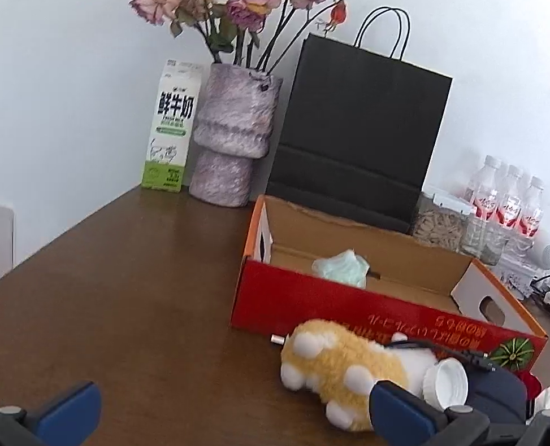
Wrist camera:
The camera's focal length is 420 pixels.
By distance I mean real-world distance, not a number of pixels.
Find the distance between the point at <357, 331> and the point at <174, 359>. 164 millimeters
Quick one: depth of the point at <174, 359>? 313 millimeters
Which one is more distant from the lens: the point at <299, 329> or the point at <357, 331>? the point at <357, 331>
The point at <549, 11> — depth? 688 millimeters
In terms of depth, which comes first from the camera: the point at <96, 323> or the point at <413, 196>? the point at <96, 323>
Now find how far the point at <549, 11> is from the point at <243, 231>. 817 millimeters
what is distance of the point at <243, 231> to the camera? 640 millimeters
